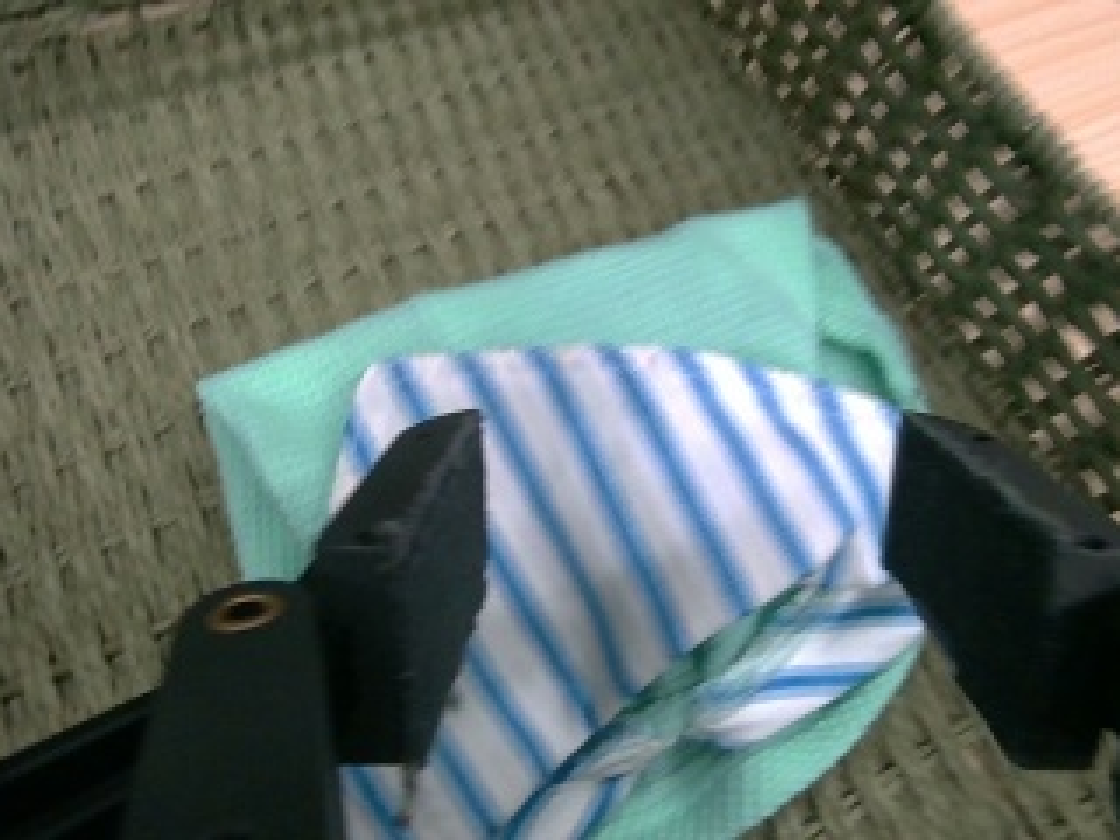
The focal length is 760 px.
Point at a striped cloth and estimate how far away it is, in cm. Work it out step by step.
Pixel: (687, 463)
Edge pixels: (618, 353), (634, 773)
Size in the image = √((634 − 618)² + (773 − 353)²) = 420 px
Actual size ≈ 8.8 cm
Distance = focal length × actual size / size in the image = 760 × 8.8 / 420 = 15.9 cm
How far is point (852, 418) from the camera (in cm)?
17.1
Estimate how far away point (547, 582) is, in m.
0.160
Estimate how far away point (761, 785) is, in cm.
16.1
